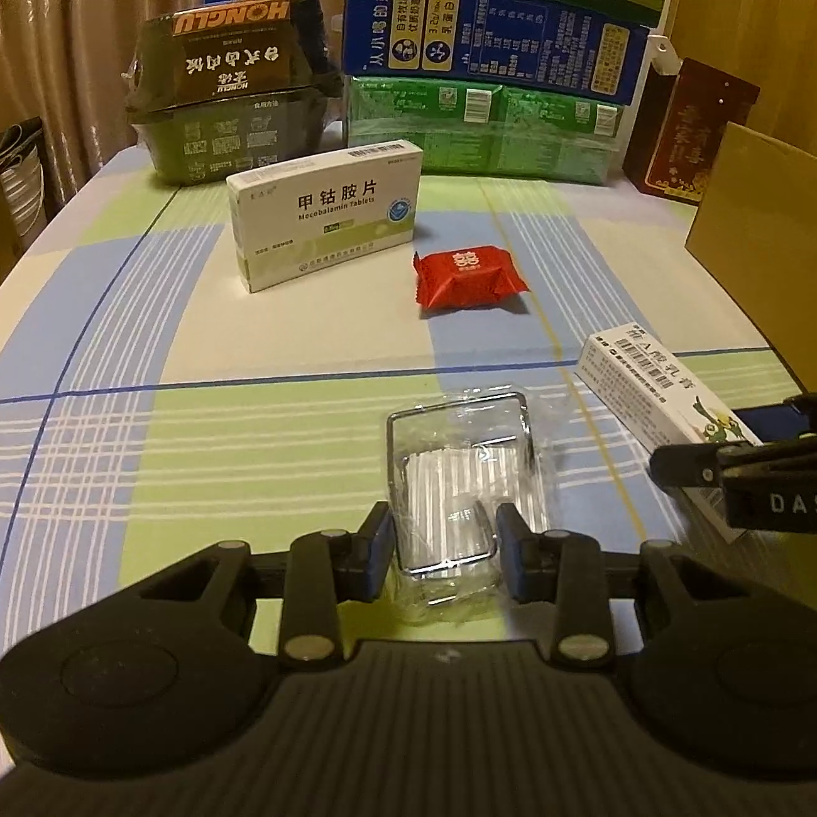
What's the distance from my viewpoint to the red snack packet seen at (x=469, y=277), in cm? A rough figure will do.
26
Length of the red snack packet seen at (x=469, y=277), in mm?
60
